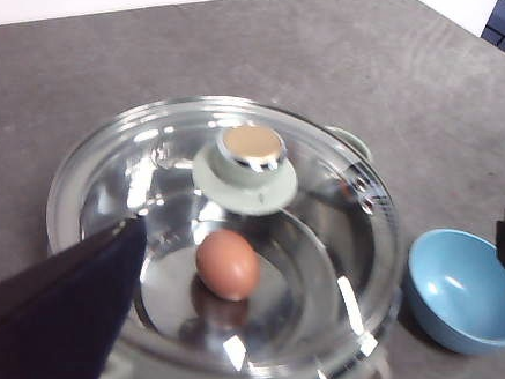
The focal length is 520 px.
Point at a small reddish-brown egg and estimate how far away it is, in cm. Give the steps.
Pixel: (229, 264)
Edges: (201, 245), (255, 286)
Size in the image = sqrt((255 - 201)**2 + (286 - 245)**2) = 68 px
Physical size ~ 5.2 cm
Distance = focal length * physical size / size in the image = 520 * 5.2 / 68 = 39.8 cm
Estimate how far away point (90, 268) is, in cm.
10.3
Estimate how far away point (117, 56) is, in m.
0.70
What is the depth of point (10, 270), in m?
0.43
